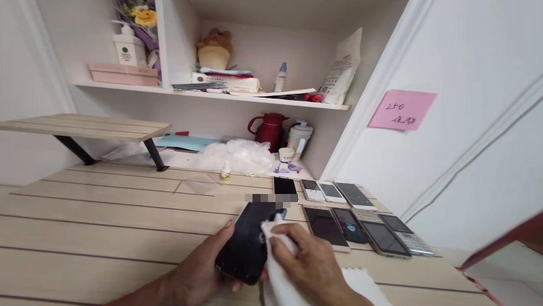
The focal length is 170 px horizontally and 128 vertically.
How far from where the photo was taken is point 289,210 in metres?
0.474

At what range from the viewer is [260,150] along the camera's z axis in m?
0.698

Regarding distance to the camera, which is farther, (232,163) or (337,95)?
(232,163)

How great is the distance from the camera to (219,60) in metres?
0.599

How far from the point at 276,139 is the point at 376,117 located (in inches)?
15.67

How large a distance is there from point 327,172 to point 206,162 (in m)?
0.444

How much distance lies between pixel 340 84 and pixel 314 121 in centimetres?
31.2

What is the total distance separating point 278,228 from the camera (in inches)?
11.54

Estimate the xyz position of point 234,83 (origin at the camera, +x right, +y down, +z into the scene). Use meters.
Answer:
(-0.142, -0.357, 0.622)

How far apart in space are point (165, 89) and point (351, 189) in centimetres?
72.6

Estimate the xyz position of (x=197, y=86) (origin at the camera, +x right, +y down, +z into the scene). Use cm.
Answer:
(-22.8, -27.3, 47.4)

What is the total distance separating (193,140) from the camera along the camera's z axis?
2.706 feet

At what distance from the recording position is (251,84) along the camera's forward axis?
2.084ft

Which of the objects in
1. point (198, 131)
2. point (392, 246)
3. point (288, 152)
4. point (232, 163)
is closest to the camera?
point (392, 246)

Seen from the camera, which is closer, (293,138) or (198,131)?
(293,138)

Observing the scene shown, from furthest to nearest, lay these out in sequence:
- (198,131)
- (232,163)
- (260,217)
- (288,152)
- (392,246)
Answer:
(198,131)
(288,152)
(232,163)
(392,246)
(260,217)

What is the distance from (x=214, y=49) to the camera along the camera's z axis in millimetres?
564

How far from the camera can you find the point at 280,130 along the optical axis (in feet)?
2.675

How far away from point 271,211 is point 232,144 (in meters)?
0.487

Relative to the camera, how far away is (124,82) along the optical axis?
0.473 meters

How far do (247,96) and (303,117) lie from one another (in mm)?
477

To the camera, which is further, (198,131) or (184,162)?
(198,131)

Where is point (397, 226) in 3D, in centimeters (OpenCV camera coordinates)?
(29.7, 23.3, 48.5)
